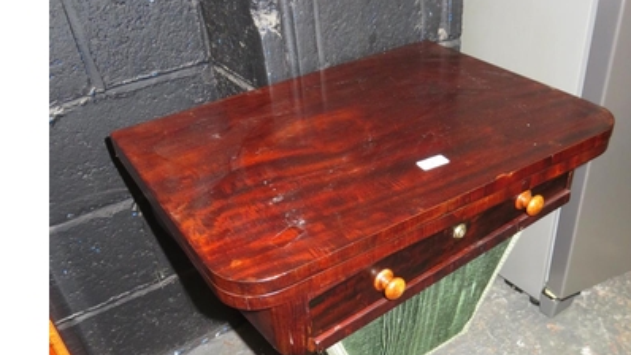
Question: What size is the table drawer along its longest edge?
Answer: 0.417 m.

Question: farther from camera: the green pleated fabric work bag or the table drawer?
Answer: The green pleated fabric work bag.

